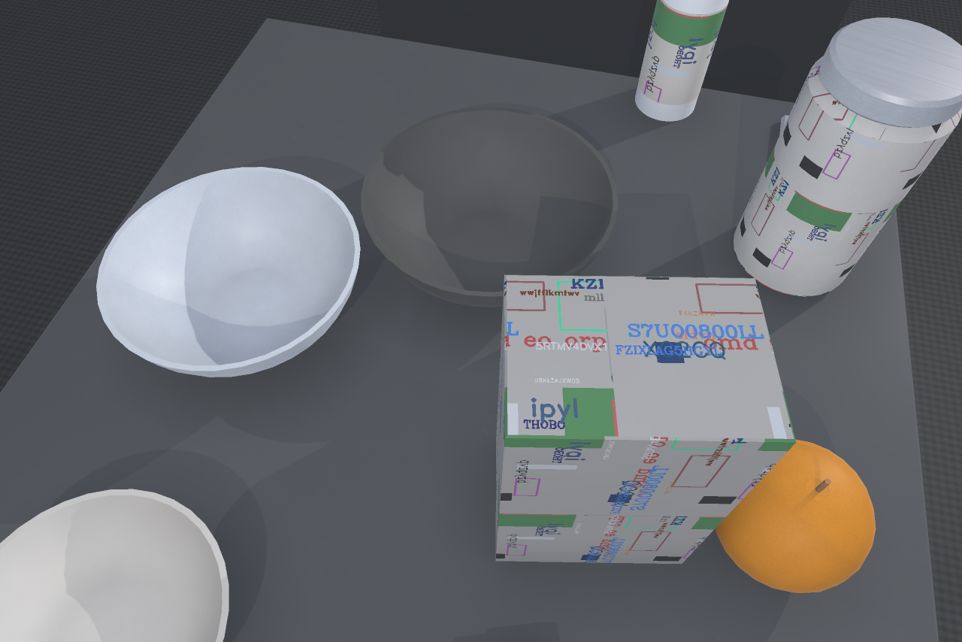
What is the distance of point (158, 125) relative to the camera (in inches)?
66.37

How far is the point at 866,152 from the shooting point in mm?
331

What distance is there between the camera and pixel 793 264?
15.90 inches

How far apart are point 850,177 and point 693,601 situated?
22.1 centimetres

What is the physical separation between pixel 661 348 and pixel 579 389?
0.109 feet

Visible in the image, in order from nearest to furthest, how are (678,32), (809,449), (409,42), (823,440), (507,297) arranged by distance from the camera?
(507,297) → (809,449) → (823,440) → (678,32) → (409,42)

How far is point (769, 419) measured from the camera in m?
0.221

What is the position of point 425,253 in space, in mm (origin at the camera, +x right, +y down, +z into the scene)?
(-35, -43, 442)

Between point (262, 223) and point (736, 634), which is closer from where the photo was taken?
point (736, 634)

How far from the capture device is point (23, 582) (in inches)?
12.73

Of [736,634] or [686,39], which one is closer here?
[736,634]

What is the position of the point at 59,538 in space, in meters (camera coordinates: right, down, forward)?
(-0.201, 0.104, 0.331)

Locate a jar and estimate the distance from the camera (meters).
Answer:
(850,152), 0.335 meters

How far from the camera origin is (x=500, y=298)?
0.371m

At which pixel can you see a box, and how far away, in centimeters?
(630, 415), 22.2 centimeters

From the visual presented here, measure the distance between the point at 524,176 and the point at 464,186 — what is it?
41 millimetres

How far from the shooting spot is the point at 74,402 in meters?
0.390

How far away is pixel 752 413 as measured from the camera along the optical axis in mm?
223

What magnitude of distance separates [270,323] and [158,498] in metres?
0.122
